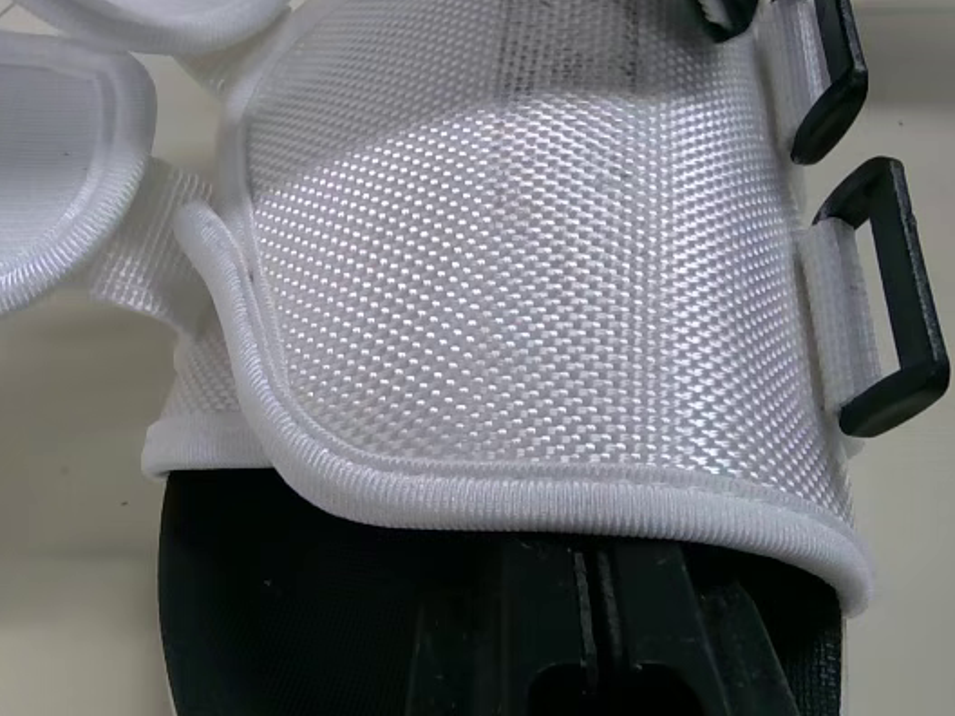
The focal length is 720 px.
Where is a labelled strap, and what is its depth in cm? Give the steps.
Pixel: (140, 272)
Opposite edges: (137, 311), (193, 174)
Span in the image = √((193 - 137)² + (311 - 174)²) = 148 px
True span ≈ 2.4 cm
Depth = focal length × true span / span in the image = 720 × 2.4 / 148 = 11.7 cm
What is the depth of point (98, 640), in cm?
10.9
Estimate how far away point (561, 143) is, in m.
0.089
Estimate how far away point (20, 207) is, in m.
0.104
